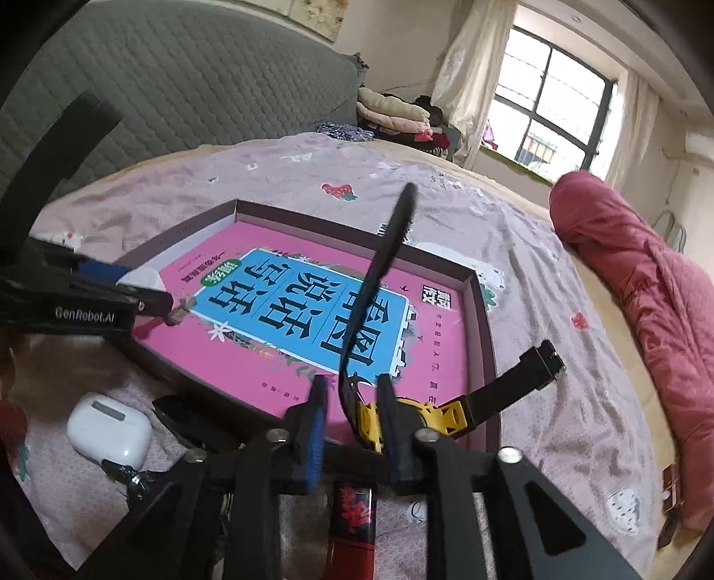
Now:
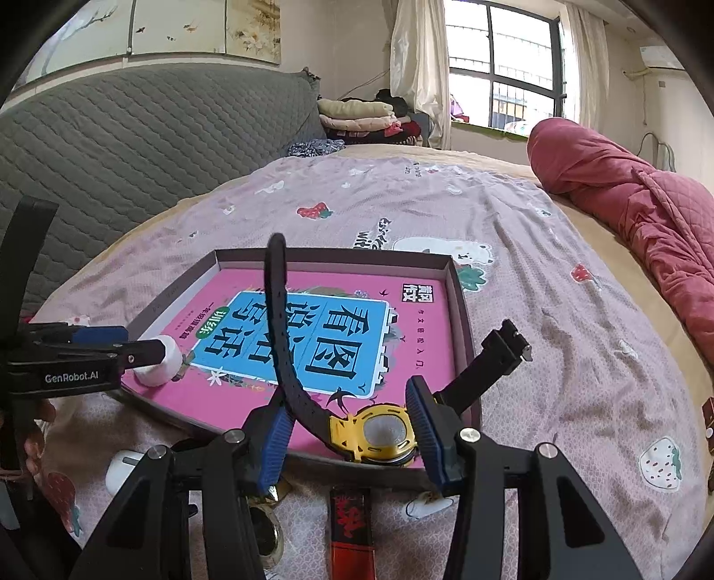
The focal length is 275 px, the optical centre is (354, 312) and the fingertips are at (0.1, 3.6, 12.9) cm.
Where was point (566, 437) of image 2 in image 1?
[549, 464]
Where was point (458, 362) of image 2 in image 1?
[472, 373]
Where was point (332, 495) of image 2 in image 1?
[337, 486]
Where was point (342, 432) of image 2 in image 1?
[367, 420]
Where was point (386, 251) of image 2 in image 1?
[414, 248]
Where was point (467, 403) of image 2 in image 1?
[489, 413]
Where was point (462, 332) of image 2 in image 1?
[481, 345]
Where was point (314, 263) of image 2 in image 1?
[338, 241]
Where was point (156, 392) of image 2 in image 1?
[148, 334]
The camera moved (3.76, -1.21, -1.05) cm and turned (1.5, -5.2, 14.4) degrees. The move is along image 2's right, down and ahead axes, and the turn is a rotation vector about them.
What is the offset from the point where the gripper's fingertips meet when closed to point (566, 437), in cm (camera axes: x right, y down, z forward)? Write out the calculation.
Same point in image 1: (549, 464)
Lens distortion: too large to triangulate
Depth ≈ 14.3 cm
Right of the camera ≈ 15.8 cm
Down from the camera ≈ 9.3 cm
From the fingertips = (right, down, depth) - fingertips = (15.8, 9.3, 14.3) - (0.1, 3.6, 12.9) = (15.7, 5.7, 1.4) cm
Between the fingers? no
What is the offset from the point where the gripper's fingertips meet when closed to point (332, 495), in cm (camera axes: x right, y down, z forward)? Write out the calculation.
Same point in image 1: (337, 486)
Lens distortion: too large to triangulate
Depth ≈ 12.8 cm
Right of the camera ≈ -1.2 cm
Down from the camera ≈ 10.2 cm
From the fingertips = (right, down, depth) - fingertips = (-1.2, 10.2, 12.8) - (0.1, 3.6, 12.9) = (-1.3, 6.6, -0.1) cm
Between the fingers? no
